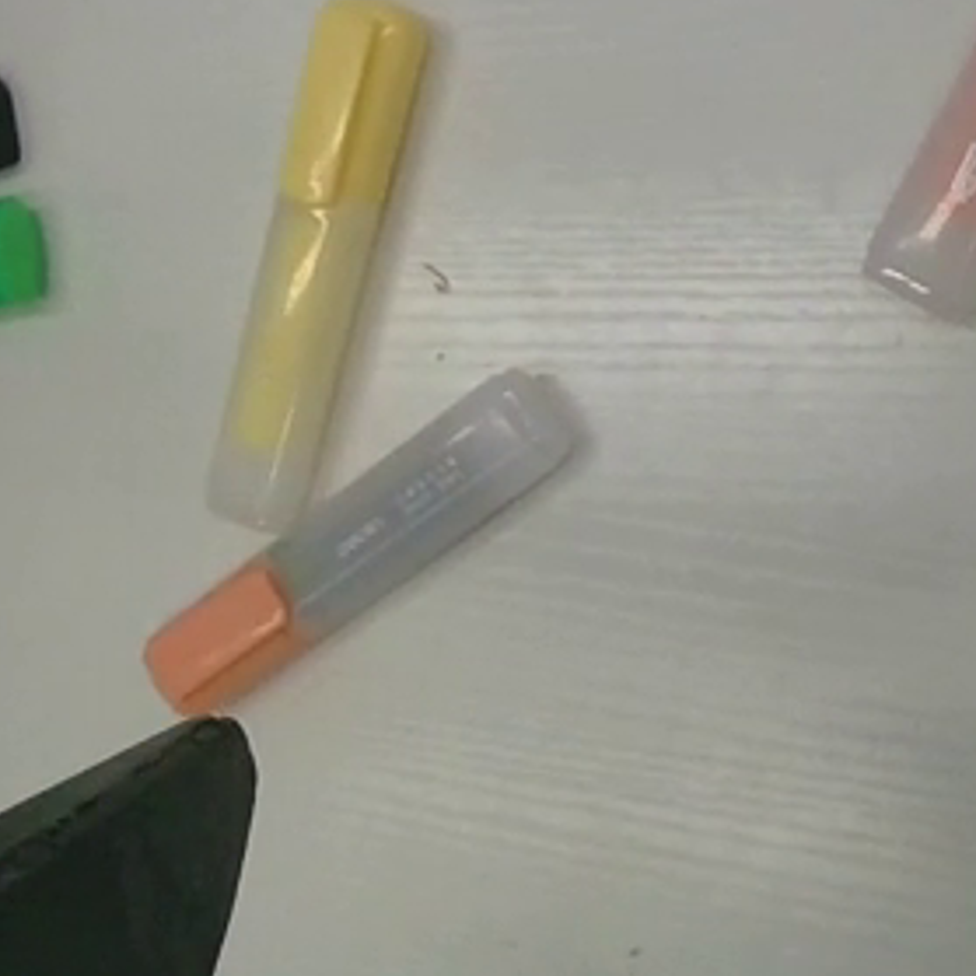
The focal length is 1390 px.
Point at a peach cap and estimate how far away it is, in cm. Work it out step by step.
Pixel: (232, 638)
Edges: (193, 602), (253, 684)
Apparent size = √((253 - 193)² + (684 - 602)²) = 102 px
Physical size ≈ 2.3 cm
Depth = focal length · physical size / apparent size = 1390 · 2.3 / 102 = 31.3 cm
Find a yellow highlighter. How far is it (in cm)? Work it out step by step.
Pixel: (372, 47)
Edges: (250, 522), (380, 0)
Apparent size = √((380 - 250)² + (522 - 0)²) = 538 px
Physical size ≈ 11.8 cm
Depth = focal length · physical size / apparent size = 1390 · 11.8 / 538 = 30.5 cm
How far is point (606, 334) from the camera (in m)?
0.289
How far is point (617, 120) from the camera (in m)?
0.284
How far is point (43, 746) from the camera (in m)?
0.349
